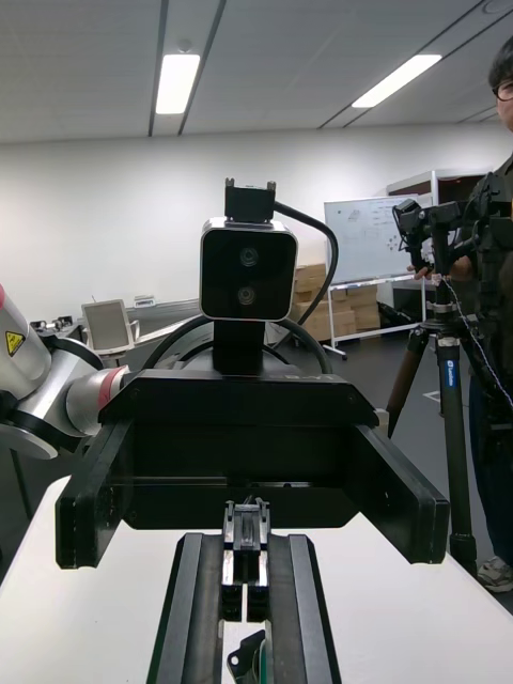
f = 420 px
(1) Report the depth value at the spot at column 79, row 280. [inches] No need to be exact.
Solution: 198 inches
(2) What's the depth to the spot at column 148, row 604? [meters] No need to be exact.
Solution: 0.63 meters
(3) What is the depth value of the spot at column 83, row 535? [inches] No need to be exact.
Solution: 4 inches
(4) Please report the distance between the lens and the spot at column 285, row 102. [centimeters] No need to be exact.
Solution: 468 centimeters
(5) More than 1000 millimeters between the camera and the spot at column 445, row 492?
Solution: Yes
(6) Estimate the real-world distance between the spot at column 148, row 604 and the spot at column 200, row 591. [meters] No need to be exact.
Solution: 0.67 meters
